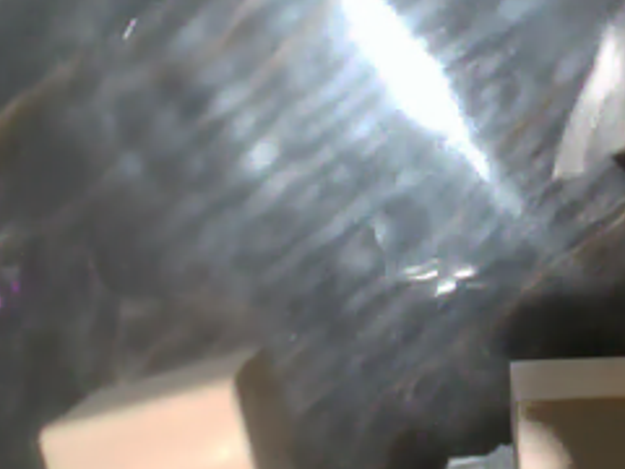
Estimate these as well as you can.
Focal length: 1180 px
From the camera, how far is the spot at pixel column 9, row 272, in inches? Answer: 14.2 inches.
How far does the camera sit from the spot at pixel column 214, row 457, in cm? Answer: 30.4 centimeters from the camera.
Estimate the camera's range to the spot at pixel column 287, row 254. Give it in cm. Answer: That's 35.0 centimeters.
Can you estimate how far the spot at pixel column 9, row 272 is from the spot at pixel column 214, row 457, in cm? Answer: The distance is about 9.6 centimeters.
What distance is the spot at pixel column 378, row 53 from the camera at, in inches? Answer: Roughly 13.5 inches from the viewpoint.
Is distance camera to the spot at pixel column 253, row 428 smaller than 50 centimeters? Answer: yes
